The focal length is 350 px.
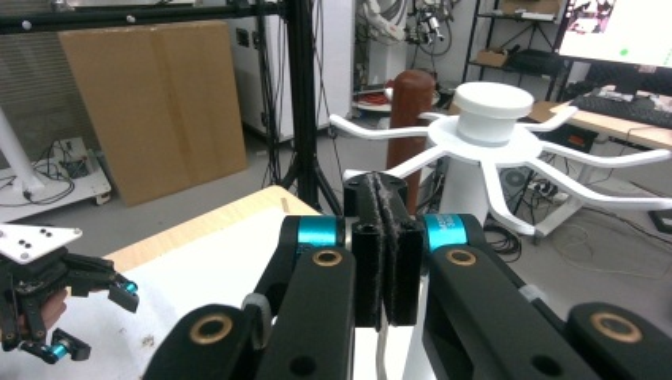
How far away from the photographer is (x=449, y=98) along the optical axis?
323.3cm

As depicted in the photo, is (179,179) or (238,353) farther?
(179,179)

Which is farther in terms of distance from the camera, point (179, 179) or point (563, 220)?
point (179, 179)

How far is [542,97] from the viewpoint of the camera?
2.803 metres

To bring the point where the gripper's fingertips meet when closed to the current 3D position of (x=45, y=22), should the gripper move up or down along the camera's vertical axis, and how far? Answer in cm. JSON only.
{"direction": "up", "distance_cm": 44.6}

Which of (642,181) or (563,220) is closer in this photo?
(563,220)

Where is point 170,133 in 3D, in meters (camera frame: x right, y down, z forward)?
(-0.906, -0.303, 1.876)

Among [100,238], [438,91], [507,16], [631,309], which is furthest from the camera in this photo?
[438,91]

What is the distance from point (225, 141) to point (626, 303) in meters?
2.114

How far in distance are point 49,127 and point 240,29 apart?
1339 millimetres

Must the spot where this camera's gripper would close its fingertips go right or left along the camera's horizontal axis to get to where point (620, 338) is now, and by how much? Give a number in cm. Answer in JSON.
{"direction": "right", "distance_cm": 3.1}

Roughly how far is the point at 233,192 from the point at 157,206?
1.368 feet

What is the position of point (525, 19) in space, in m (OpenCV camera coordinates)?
(1.497, -1.343, 2.707)

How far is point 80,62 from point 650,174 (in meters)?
3.220

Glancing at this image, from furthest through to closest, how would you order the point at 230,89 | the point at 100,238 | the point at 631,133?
the point at 230,89 > the point at 100,238 > the point at 631,133

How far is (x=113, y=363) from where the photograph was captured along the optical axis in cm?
48.2

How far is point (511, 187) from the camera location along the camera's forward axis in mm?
1682

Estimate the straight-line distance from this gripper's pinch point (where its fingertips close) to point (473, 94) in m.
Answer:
0.054

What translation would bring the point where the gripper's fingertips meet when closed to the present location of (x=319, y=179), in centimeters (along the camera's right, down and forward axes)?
(-9.2, -5.3, 158.1)

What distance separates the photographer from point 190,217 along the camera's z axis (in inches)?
72.38

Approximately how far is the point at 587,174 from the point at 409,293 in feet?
6.649

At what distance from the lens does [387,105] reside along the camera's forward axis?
2.931 m

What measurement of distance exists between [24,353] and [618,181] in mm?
2743

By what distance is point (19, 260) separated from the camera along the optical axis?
337mm

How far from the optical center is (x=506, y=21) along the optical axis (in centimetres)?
290.5

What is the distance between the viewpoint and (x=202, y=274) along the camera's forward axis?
62.2cm

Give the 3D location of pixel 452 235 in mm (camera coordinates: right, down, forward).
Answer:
(28, 11, 82)
